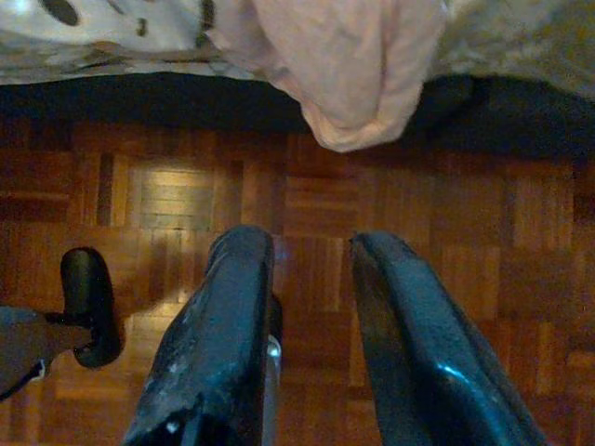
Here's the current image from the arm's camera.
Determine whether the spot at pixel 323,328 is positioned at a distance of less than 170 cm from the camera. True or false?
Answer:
true
